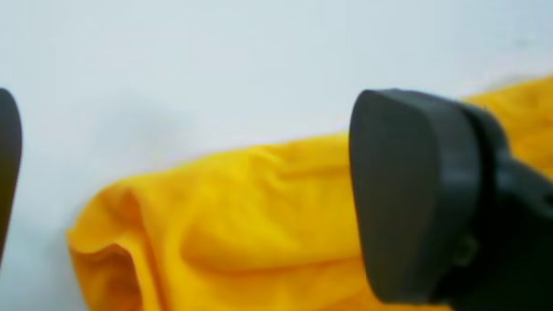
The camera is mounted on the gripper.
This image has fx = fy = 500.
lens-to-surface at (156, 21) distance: 9.1 in.
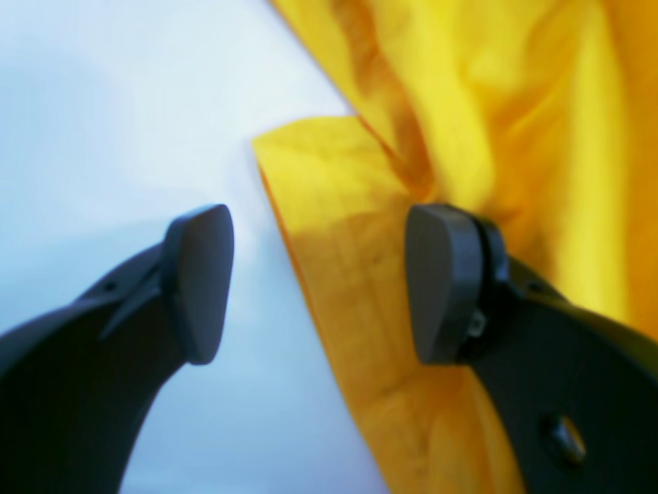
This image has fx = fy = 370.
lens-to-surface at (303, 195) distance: 4.7 in.
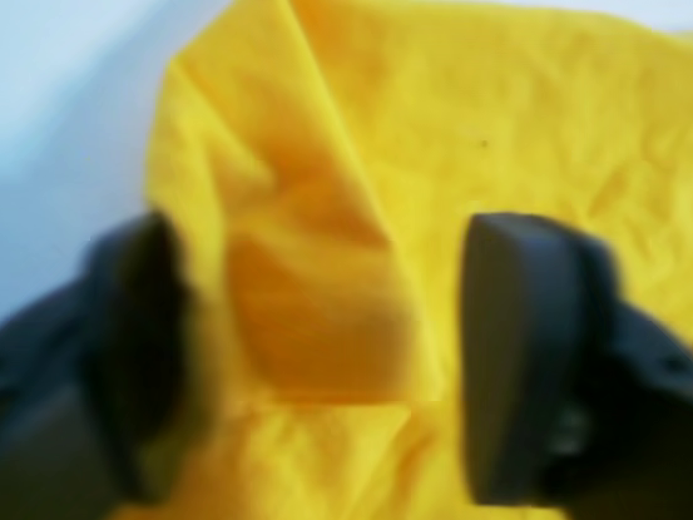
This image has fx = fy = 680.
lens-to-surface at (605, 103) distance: 6.9 in.
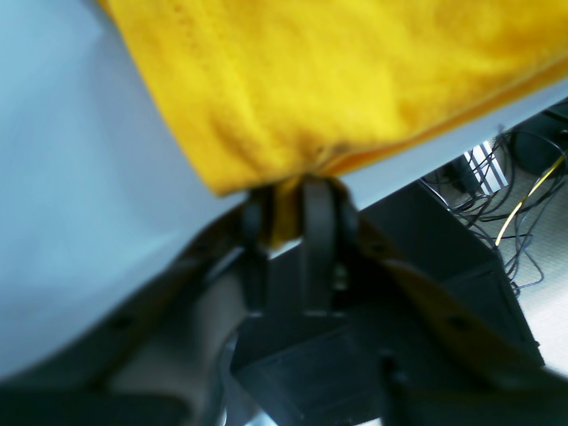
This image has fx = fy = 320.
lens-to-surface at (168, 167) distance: 4.9 in.
